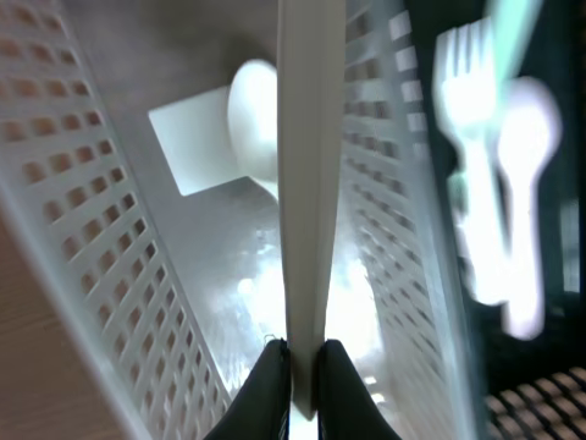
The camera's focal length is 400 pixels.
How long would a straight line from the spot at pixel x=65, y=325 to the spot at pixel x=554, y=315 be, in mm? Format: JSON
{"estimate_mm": 299}
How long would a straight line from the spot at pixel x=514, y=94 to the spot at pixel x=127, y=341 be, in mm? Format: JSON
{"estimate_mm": 219}
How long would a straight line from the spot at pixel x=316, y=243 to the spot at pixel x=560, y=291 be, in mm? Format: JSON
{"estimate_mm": 242}
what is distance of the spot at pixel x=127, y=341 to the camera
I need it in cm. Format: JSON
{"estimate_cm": 15.5}
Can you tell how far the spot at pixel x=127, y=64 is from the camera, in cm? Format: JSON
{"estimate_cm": 18.6}
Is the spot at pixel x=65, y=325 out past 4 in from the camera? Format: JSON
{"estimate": true}
